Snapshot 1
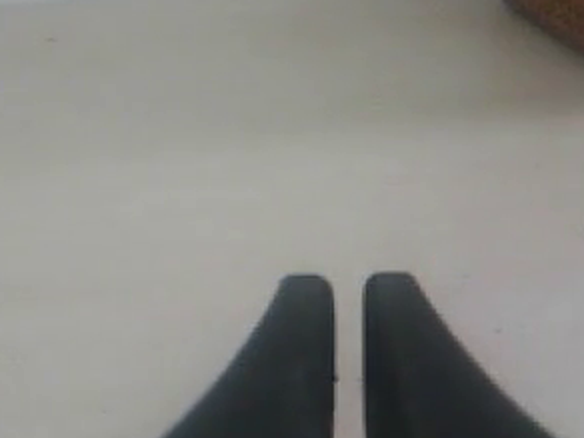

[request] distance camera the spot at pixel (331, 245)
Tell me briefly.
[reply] The depth of the spot at pixel (331, 245) is 43.9 centimeters.
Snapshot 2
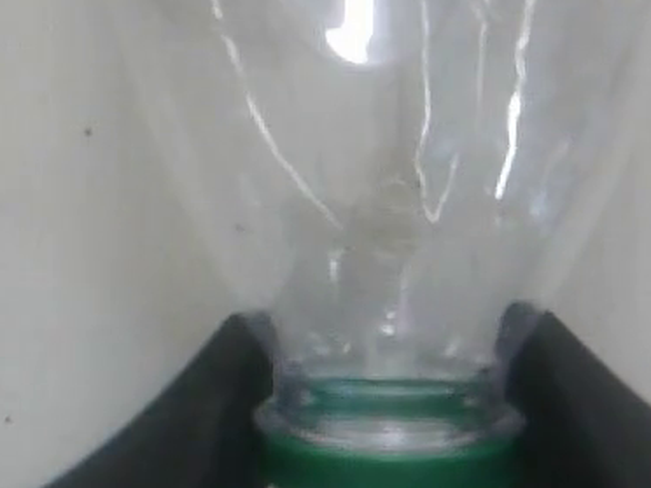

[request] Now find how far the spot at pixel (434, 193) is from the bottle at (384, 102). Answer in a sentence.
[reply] The direct distance between the bottle at (384, 102) and the spot at pixel (434, 193) works out to 1.7 centimeters.
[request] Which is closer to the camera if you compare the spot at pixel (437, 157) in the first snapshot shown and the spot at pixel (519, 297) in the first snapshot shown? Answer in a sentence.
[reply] Of the spot at pixel (437, 157) in the first snapshot shown and the spot at pixel (519, 297) in the first snapshot shown, the camera is closer to the spot at pixel (519, 297) in the first snapshot shown.
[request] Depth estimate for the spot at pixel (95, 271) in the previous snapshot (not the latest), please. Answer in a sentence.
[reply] The spot at pixel (95, 271) in the previous snapshot (not the latest) is at a depth of 43.5 centimeters.
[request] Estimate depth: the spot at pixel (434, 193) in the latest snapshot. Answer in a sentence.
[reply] The spot at pixel (434, 193) in the latest snapshot appears at a camera distance of 13.9 centimeters.
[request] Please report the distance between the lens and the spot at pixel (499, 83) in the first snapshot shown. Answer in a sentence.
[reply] Looking through the camera, the spot at pixel (499, 83) in the first snapshot shown is about 54.1 centimeters away.
